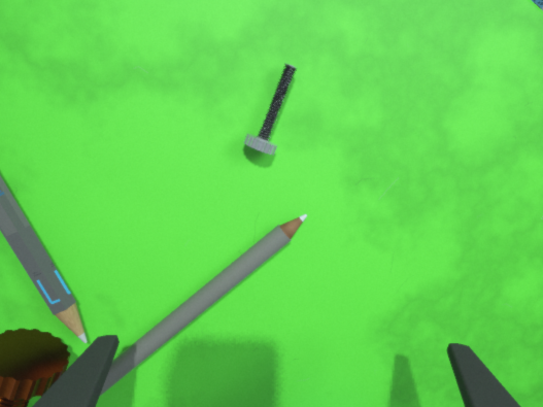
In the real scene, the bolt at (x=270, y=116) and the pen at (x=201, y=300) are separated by 74 mm, point to point.
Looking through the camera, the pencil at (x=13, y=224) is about 149 mm away.
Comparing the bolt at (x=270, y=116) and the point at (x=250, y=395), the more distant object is the point at (x=250, y=395).
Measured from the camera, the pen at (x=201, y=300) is 164 mm away.
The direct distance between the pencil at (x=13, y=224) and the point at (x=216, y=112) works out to 80 mm.
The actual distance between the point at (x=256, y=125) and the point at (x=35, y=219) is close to 88 mm.
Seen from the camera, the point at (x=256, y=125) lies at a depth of 156 mm.
